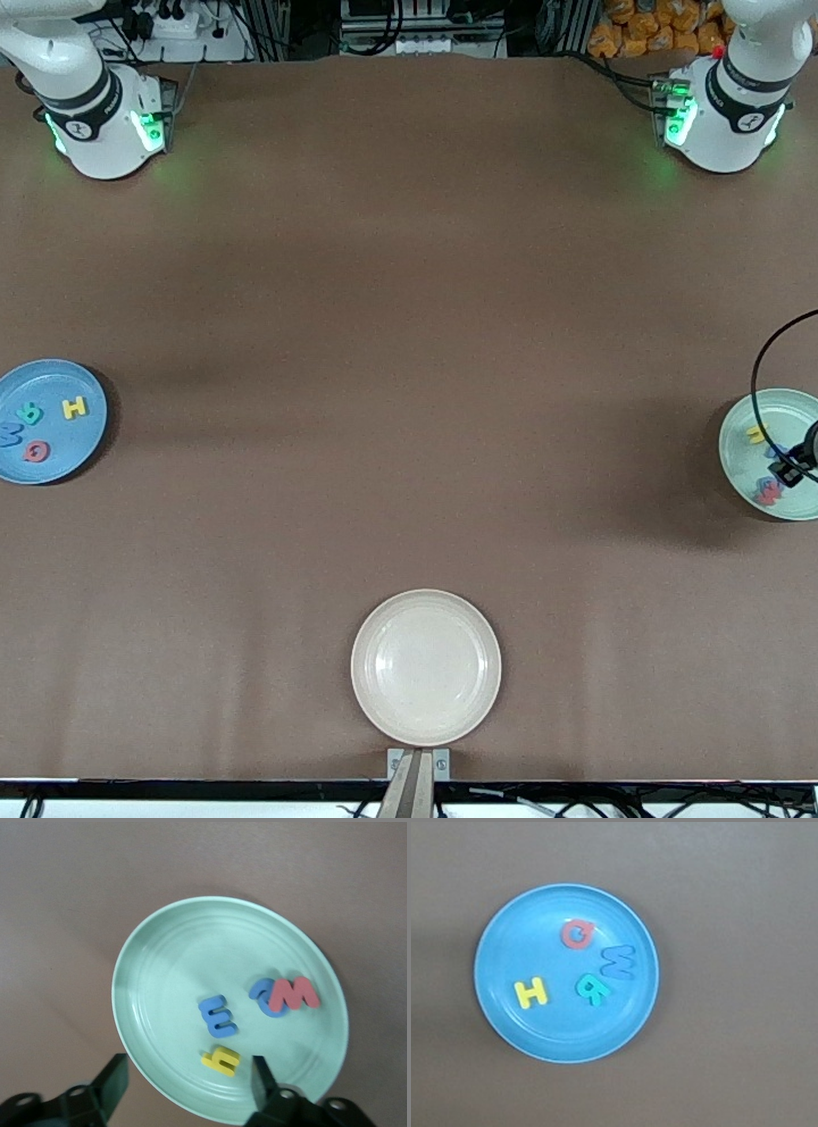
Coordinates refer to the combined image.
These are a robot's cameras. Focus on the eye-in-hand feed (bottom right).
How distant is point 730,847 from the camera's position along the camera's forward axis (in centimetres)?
57.5

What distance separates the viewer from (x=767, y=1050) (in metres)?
0.620

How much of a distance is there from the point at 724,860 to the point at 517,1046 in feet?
0.997

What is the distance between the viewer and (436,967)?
0.583m

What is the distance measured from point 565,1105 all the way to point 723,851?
0.342m

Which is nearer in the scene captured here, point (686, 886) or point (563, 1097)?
point (686, 886)

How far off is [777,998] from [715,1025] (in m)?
0.078

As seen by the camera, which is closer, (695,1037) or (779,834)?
(779,834)

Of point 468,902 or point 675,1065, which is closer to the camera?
point 468,902

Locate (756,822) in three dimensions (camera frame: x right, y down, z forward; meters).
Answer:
(0.152, -0.163, 0.572)

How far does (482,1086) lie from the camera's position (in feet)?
2.009

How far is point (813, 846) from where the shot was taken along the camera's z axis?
580mm

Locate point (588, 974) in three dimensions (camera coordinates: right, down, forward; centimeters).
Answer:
(-2.9, 0.0, 58.7)

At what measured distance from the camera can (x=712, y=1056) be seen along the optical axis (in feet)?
2.031

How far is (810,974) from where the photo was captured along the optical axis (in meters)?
0.606

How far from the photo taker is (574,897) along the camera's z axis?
56.7 cm

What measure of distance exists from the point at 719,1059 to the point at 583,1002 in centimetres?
17.5
